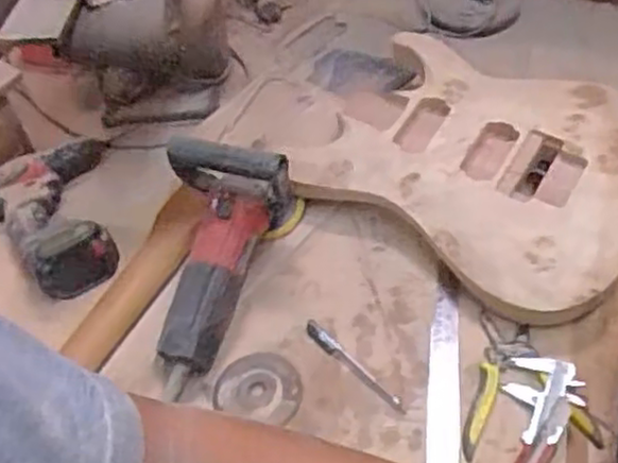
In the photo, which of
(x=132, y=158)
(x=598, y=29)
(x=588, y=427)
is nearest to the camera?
(x=588, y=427)

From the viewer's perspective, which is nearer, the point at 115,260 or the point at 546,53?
the point at 115,260

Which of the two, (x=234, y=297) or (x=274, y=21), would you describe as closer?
(x=234, y=297)

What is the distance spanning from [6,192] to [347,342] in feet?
1.452

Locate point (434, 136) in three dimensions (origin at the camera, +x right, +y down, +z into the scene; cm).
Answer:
(14.6, -11.0, 86.3)

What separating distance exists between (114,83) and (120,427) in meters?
0.796

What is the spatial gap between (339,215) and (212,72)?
0.983ft

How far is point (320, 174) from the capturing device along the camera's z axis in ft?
2.866

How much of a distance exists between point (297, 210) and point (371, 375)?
231 mm

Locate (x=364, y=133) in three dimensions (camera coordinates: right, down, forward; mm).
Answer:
(66, -115, 881)

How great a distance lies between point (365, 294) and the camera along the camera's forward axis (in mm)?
839

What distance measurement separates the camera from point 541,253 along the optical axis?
76.3cm

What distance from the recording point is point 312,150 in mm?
892

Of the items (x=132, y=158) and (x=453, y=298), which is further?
(x=132, y=158)

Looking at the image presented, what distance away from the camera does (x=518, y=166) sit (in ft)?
2.700

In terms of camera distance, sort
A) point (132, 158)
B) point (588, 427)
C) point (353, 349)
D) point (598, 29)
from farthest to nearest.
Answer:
point (598, 29) → point (132, 158) → point (353, 349) → point (588, 427)

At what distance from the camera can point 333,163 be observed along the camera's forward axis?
0.870m

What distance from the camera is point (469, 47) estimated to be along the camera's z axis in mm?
1089

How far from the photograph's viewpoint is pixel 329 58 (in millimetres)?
1110

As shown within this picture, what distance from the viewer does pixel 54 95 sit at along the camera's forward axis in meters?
1.090

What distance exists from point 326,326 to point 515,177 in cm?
26.5

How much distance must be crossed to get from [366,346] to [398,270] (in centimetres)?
10.4

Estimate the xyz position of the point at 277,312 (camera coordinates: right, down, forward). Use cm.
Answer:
(-3.4, 9.1, 85.1)
